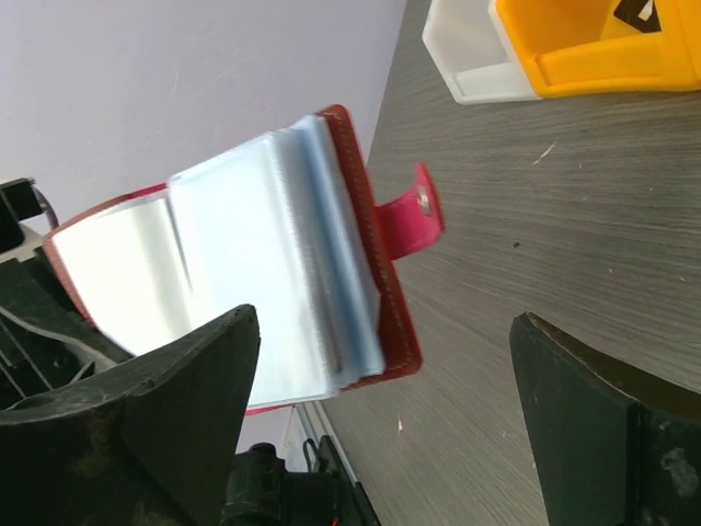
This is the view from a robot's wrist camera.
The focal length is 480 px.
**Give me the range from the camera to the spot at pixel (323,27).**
around 0.744 m

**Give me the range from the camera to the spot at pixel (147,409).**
around 0.085 m

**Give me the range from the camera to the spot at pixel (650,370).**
around 0.225 m

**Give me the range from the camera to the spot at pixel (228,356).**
around 0.124 m

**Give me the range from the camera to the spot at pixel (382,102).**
around 0.722 m

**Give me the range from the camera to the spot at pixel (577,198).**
around 0.295 m

